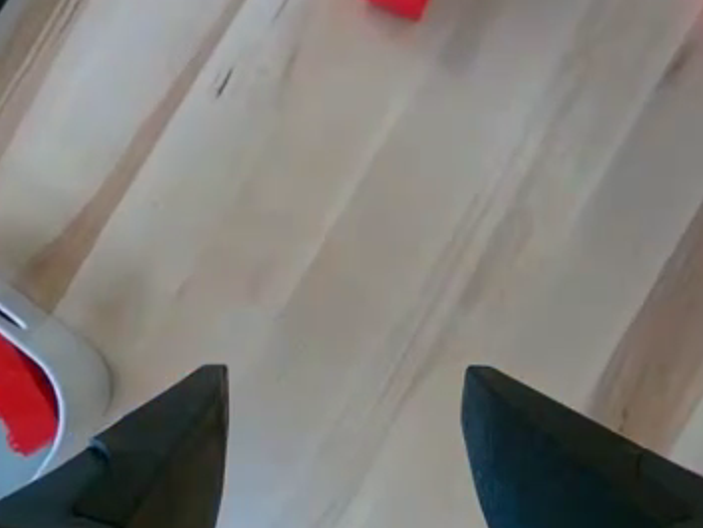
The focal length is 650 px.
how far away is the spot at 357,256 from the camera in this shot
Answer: Approx. 291 mm.
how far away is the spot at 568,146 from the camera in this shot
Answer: Approx. 300 mm.
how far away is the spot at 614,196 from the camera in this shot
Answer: Approx. 300 mm.
